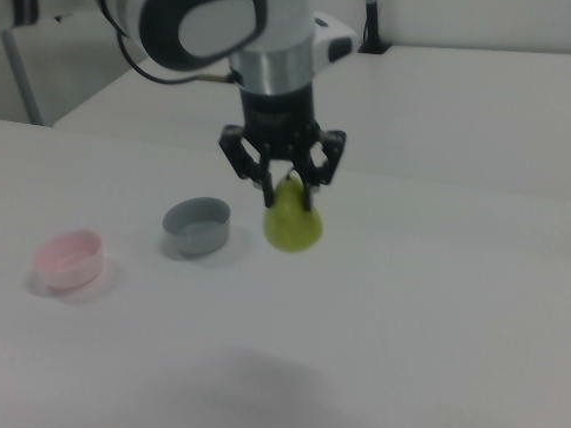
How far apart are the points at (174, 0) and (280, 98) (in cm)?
16.9
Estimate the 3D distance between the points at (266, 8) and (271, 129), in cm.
13.9
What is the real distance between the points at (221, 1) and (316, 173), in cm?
26.9
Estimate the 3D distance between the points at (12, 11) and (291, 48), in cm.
24.4
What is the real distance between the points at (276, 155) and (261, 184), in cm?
5.0
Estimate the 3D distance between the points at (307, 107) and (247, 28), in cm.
14.1
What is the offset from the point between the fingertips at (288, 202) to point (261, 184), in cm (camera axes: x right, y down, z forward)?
-3.1, -2.0, -2.6
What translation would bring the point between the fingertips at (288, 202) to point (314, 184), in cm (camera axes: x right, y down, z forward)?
2.8, -2.0, -3.7
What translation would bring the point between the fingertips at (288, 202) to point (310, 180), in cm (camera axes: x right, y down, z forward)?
2.4, -2.4, -4.7
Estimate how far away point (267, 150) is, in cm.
76.1
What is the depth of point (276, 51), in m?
0.649
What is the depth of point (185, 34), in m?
0.576
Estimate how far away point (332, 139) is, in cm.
75.3
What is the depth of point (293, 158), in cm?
76.5
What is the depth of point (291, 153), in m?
0.758
